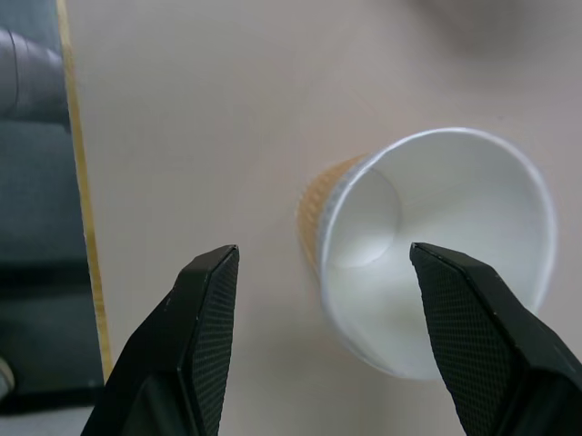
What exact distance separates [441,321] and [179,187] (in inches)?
4.95

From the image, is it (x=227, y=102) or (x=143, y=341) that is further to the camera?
(x=227, y=102)

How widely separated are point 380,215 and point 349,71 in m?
0.072

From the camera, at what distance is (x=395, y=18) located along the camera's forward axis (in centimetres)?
17.3

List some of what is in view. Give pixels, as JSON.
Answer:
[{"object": "cup", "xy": [400, 295]}]

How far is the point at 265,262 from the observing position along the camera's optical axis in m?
0.176

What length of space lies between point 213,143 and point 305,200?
0.169 feet

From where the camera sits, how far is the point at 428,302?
9.2 cm

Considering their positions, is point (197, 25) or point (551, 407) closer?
point (551, 407)

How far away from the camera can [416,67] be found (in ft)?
0.581

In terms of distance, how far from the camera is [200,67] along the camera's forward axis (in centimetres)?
16.2

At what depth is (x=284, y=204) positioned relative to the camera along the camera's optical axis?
176mm

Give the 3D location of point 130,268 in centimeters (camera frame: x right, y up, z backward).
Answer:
(-7.4, -2.1, -16.7)

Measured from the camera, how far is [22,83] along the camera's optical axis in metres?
0.320

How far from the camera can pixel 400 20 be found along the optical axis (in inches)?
6.83

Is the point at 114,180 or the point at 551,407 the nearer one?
the point at 551,407

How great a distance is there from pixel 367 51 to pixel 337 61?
0.63 inches

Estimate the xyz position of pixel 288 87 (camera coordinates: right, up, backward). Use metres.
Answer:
(0.000, 0.064, -0.170)
